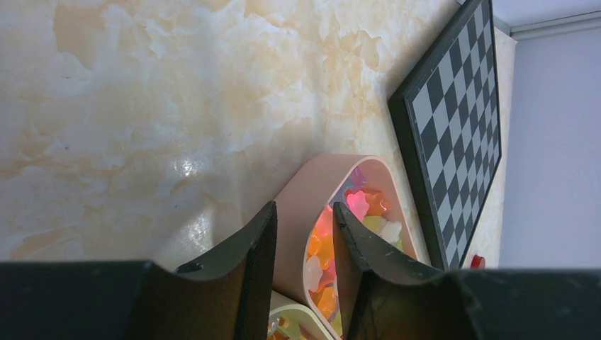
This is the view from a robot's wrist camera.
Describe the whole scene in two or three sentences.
A black two-fingered gripper is over a cream and tan marbled surface. Near its fingers is a pale pink container holding small, colourful pieces, with part of another container at the bottom edge. A dark-framed board with a checkered pattern lies to the right.
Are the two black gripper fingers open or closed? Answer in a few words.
Open, with a gap between them
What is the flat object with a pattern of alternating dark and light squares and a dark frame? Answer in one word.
Checkerboard
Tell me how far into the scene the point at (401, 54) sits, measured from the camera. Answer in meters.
0.291 m
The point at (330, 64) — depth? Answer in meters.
0.215 m
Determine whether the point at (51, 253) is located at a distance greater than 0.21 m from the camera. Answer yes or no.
no
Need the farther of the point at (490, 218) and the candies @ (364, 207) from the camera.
the point at (490, 218)
